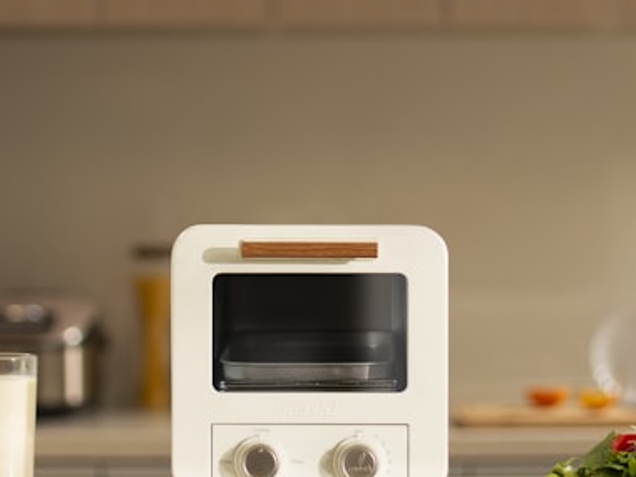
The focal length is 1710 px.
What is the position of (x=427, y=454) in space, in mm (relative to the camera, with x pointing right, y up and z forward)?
(109, -213, 1716)

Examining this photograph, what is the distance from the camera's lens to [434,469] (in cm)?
172

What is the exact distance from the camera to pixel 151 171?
3.70 metres

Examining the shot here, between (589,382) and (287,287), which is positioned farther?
(589,382)

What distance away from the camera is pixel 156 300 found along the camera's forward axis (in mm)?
3593

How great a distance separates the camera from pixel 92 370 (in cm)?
344

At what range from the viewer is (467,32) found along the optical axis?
3562mm

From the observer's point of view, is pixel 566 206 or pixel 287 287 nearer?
pixel 287 287

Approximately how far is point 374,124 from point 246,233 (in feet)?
6.64

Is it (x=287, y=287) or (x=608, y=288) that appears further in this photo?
(x=608, y=288)

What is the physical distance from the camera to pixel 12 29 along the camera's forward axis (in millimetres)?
3443

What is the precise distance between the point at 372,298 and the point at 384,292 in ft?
0.04

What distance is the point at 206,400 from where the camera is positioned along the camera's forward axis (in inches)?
67.2

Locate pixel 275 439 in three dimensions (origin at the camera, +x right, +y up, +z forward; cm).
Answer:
(-4, -20, 171)

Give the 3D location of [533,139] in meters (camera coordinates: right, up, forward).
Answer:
(0.47, 0.22, 3.72)

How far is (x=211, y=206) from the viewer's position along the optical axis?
12.2 feet

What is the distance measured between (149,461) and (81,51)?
991 millimetres

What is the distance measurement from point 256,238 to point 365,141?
2026 millimetres

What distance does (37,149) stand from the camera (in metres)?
3.68

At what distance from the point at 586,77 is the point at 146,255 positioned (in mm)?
1031

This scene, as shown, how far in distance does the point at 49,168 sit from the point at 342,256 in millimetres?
2073
